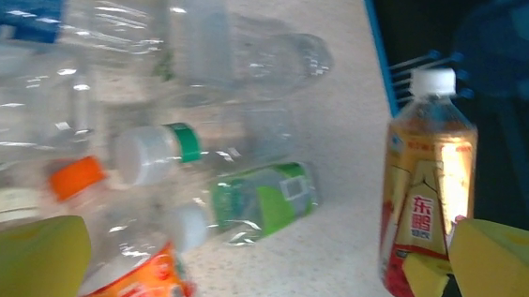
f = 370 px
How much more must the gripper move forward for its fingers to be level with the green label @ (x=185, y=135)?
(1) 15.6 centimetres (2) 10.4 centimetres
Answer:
(1)
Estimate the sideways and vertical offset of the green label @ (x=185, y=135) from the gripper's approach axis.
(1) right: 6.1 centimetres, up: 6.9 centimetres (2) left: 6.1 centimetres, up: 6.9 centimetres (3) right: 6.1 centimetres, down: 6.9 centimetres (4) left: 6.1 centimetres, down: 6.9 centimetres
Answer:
(4)
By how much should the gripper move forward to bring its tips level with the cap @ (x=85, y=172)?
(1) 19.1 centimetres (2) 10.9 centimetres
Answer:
(2)
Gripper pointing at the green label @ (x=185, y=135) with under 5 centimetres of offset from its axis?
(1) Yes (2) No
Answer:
(2)
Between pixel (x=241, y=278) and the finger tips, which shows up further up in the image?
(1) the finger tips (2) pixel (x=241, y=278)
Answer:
(1)
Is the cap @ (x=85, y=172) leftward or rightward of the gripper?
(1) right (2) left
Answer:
(2)
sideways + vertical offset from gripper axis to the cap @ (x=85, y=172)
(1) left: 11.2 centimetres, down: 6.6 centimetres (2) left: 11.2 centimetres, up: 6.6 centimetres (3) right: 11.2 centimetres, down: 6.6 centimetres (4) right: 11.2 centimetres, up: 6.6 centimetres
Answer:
(1)
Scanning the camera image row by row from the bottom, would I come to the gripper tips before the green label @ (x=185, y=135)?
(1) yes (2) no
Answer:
(1)
